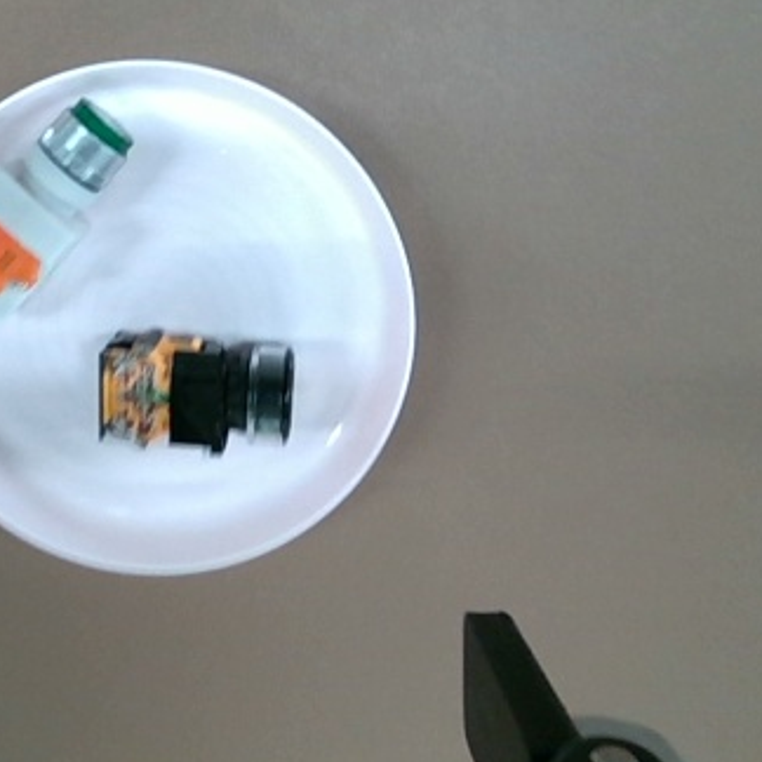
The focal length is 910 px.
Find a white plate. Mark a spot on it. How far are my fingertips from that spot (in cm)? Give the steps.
Where the fingertips would meet: pixel (194, 631), depth ≈ 16.4 cm
White plate: pixel (241, 226), depth ≈ 32.4 cm
Ahead = object depth − fingertip depth = 32.4 − 16.4 = 16.0 cm
Right of the fingertips ≈ 0.6 cm
Down from the fingertips ≈ -8.6 cm
Straight-line distance = √(ahead² + right² + down²) = √(16.0² + 0.6² + (-8.6)²) = 18.2 cm
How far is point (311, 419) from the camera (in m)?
0.33
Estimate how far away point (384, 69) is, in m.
0.32
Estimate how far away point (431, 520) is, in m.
0.35
